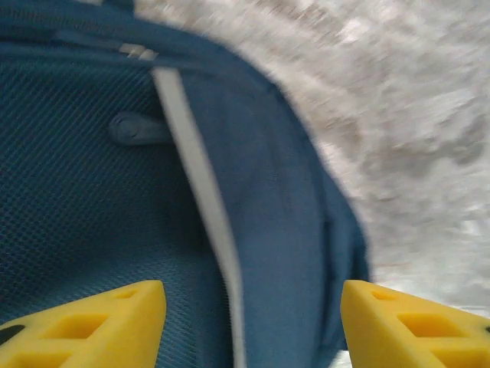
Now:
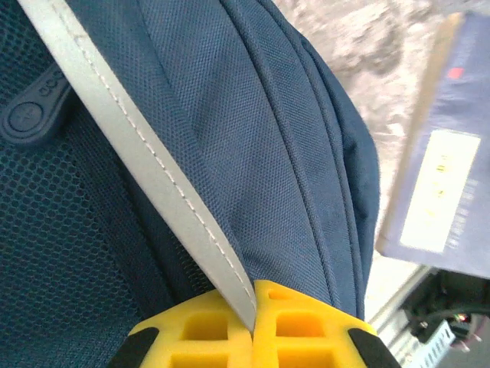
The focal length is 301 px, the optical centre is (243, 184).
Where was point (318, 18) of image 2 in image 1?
[403, 97]
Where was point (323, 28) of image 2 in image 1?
[407, 108]
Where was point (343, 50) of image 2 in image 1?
[424, 133]
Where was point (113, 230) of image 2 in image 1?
moved
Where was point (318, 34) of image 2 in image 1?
[400, 113]
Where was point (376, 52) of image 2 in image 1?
[460, 139]
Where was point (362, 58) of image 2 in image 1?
[444, 144]
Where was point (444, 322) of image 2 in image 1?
out of view
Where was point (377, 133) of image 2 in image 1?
[449, 229]
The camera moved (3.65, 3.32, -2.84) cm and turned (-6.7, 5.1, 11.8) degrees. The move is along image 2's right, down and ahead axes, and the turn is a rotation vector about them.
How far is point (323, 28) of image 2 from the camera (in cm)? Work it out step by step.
In image 1: (407, 108)
Lens distortion: small
Corrected for the turn = (407, 108) rotated by (6.7, -5.1, -11.8) degrees = (358, 44)
Disparity in x = 358 − 323 = 35 px
Pixels from centre = 358 − 243 = 115 px
Depth = (focal length × move right − pixels from centre × move ahead) ÷ disparity = (301 × 3.65 − 115 × (-2.84)) ÷ 35 = (1098.65 − (-326.6)) ÷ 35 = 1425.25 ÷ 35 = 40.7 cm
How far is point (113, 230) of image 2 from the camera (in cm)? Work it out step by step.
In image 1: it moved, so can't triangulate
Depth by eye ≈ 8.4 cm
